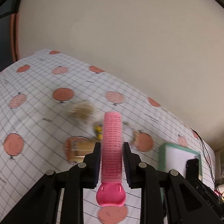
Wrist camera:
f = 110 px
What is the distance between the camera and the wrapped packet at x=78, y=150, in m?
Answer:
0.204 m
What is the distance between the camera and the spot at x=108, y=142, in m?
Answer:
0.107 m
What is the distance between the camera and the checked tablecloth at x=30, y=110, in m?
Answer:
0.242 m
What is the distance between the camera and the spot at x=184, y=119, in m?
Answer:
0.468 m
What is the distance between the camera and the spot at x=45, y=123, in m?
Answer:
0.239 m
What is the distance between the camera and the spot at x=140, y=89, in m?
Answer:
0.478 m
